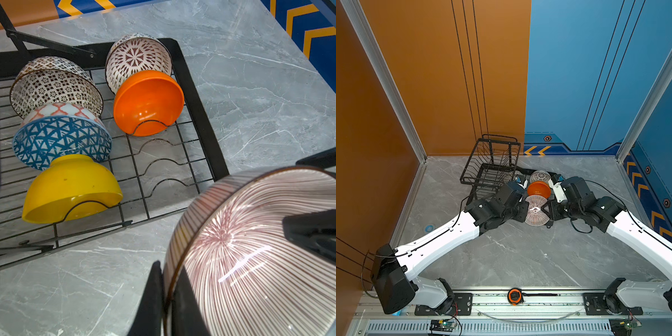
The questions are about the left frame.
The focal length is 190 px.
Depth reading at the blue bowl at pixel <59, 142> (centimetres)? Number only.
Answer: 22.6
More than 70 cm between the camera and the orange bowl at pixel <147, 102>?
Answer: No
What's the camera depth reading for the yellow bowl at pixel <72, 186> (centimetres)? Number only.
Answer: 19.3
Find the depth of the spot at pixel <225, 140>. Measure in centimetres. Number only.
Answer: 37.5
